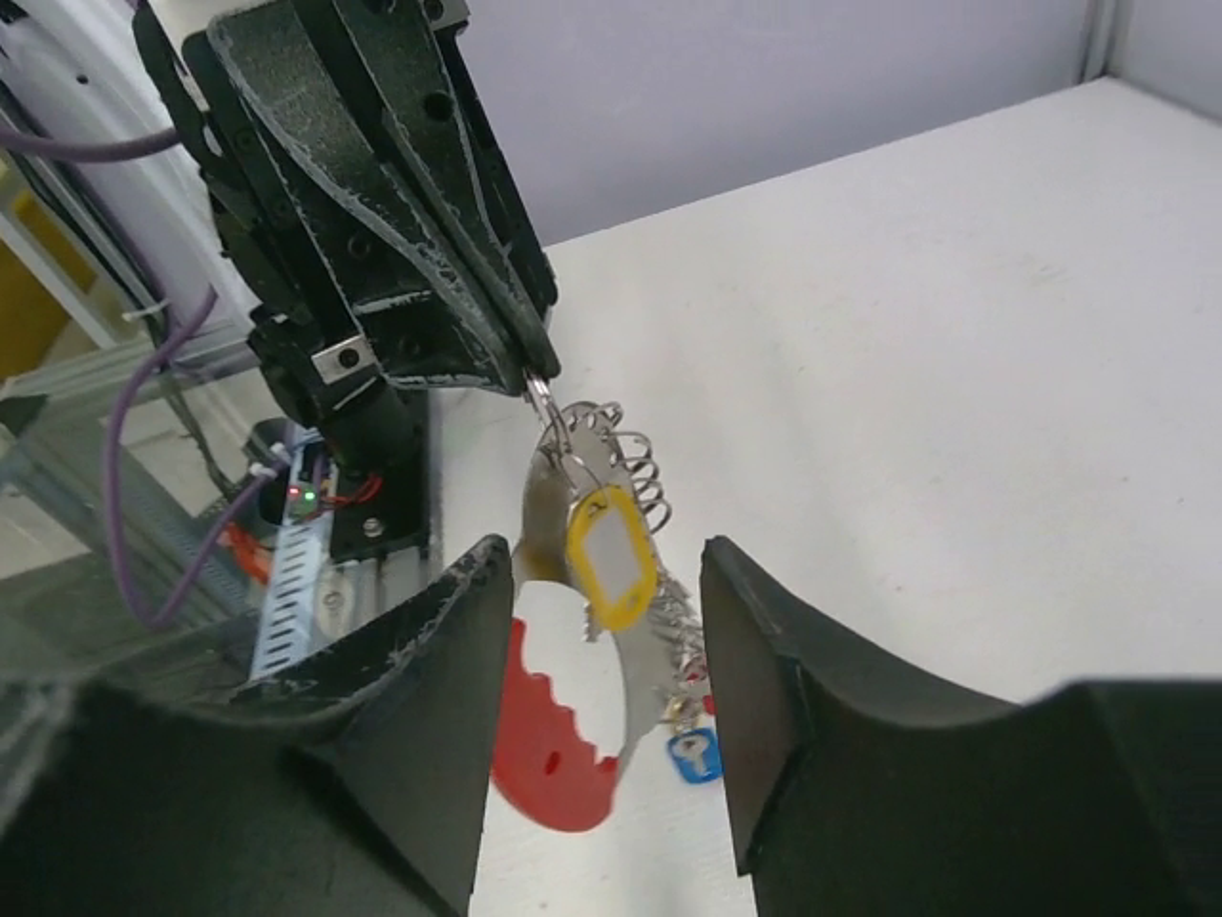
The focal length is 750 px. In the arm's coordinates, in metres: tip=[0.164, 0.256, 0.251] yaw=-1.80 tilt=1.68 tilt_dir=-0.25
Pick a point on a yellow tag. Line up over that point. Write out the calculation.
Yellow tag: at (613, 562)
Going straight down, the gripper lands at: (733, 901)
Gap right in the picture ≈ -0.004 m
Gap up in the picture ≈ 0.019 m
Picture right, in the arm's axes = (cos(yaw), sin(yaw)) = (cos(-1.80), sin(-1.80)) = (-0.227, -0.974)
Picture up, in the arm's axes = (-sin(yaw), cos(yaw)) = (0.974, -0.227)
Move = gap right × picture right + gap up × picture up = -0.004 × (-0.227, -0.974) + 0.019 × (0.974, -0.227) = (0.019, 0.000) m
Goal = tip + move = (0.164, 0.256) + (0.019, 0.000) = (0.183, 0.256) m
Distance to move = √(0.019² + 0.000²) = 0.019 m
Lined up already (within 0.02 m)? 0.019 < 0.02, so yes
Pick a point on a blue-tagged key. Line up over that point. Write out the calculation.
Blue-tagged key: at (694, 768)
Going straight down, the gripper lands at: (733, 901)
Gap right in the picture ≈ -0.012 m
Gap up in the picture ≈ 0.054 m
Picture right, in the arm's axes = (cos(yaw), sin(yaw)) = (cos(-1.80), sin(-1.80)) = (-0.227, -0.974)
Picture up, in the arm's axes = (-sin(yaw), cos(yaw)) = (0.974, -0.227)
Move = gap right × picture right + gap up × picture up = -0.012 × (-0.227, -0.974) + 0.054 × (0.974, -0.227) = (0.055, -0.001) m
Goal = tip + move = (0.164, 0.256) + (0.055, -0.001) = (0.219, 0.255) m
Distance to move = √(0.055² + (-0.001)²) = 0.055 m
Lined up already (within 0.02 m)? 0.055 ≥ 0.02, so no
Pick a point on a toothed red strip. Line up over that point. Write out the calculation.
Toothed red strip: at (548, 772)
Going straight down, the gripper lands at: (733, 901)
Gap right in the picture ≈ -0.034 m
Gap up in the picture ≈ -0.010 m, after correcting for the viewing angle (in raw pixels, the point is above the landing spot)
Picture right, in the arm's axes = (cos(yaw), sin(yaw)) = (cos(-1.80), sin(-1.80)) = (-0.227, -0.974)
Picture up, in the arm's axes = (-sin(yaw), cos(yaw)) = (0.974, -0.227)
Move = gap right × picture right + gap up × picture up = -0.034 × (-0.227, -0.974) + (-0.010) × (0.974, -0.227) = (-0.002, 0.035) m
Goal = tip + move = (0.164, 0.256) + (-0.002, 0.035) = (0.162, 0.291) m
Distance to move = √((-0.002)² + 0.035²) = 0.035 m
Lined up already (within 0.02 m)? 0.035 ≥ 0.02, so no
